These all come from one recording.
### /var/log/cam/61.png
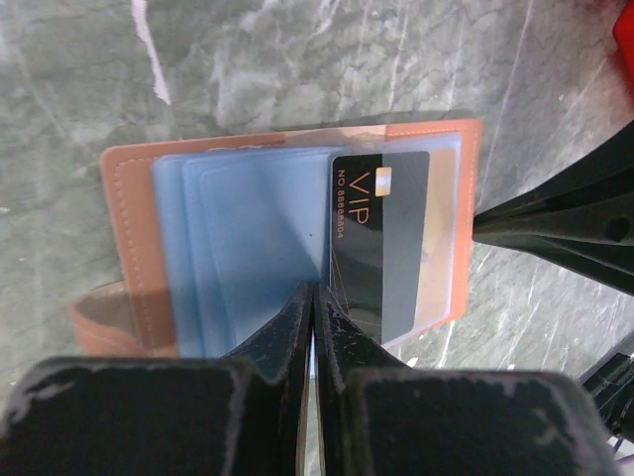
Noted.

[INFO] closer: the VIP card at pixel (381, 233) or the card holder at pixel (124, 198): The card holder
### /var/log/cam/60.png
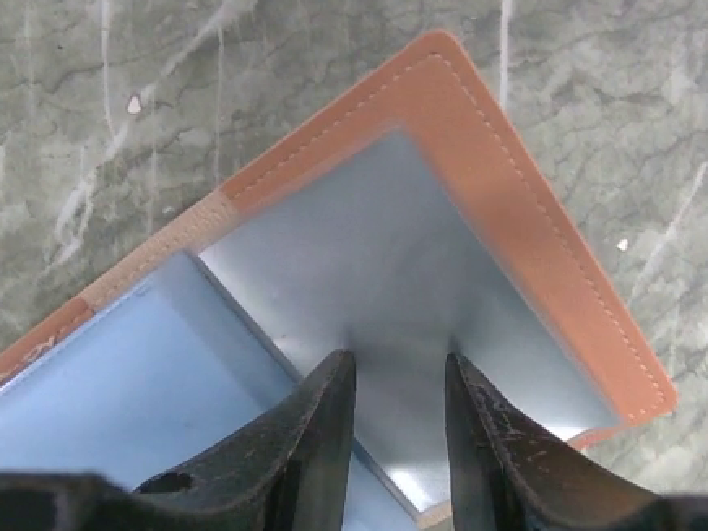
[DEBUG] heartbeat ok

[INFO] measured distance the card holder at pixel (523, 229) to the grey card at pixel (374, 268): 4 cm
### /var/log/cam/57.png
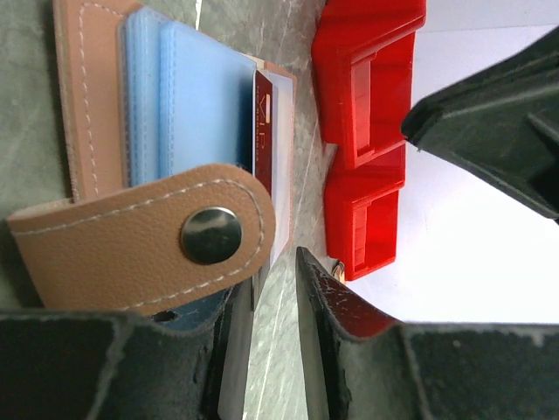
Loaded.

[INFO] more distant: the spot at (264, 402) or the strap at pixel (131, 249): The spot at (264, 402)
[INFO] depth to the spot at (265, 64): 16 cm
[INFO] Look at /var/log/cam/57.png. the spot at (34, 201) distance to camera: 6 cm
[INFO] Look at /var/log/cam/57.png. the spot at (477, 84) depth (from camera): 10 cm
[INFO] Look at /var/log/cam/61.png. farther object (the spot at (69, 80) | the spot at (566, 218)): The spot at (566, 218)
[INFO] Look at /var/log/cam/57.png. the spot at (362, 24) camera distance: 25 cm
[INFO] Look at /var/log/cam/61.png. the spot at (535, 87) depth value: 20 cm
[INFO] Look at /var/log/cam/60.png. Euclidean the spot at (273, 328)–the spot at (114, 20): 8 cm
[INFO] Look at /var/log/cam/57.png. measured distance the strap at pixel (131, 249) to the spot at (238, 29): 12 cm
